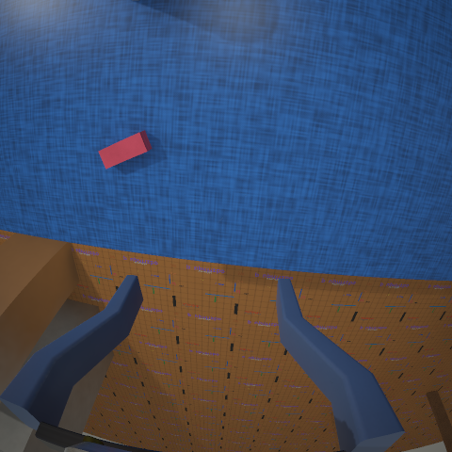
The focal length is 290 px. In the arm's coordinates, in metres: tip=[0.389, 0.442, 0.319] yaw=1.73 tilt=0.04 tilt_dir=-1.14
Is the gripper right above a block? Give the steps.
Block: pixel (125, 149)
Spot straight below the gripper: (240, 152)
Error right in the image ≈ -0.149 m
Error up in the image ≈ 0.012 m
Image right, in the arm's axes = (cos(yaw), sin(yaw)) = (cos(1.73), sin(1.73)) = (-0.159, 0.987)
Image up, in the arm's axes = (-sin(yaw), cos(yaw)) = (-0.987, -0.159)
Move = error right × image right + error up × image up = -0.149 × (-0.159, 0.987) + 0.012 × (-0.987, -0.159) = (0.012, -0.149) m
Goal = tip + move = (0.389, 0.442) + (0.012, -0.149) = (0.401, 0.293) m
Distance to move = √(0.012² + (-0.149)²) = 0.149 m
Lined up (within 0.02 m)? 0.149 ≥ 0.02, so no
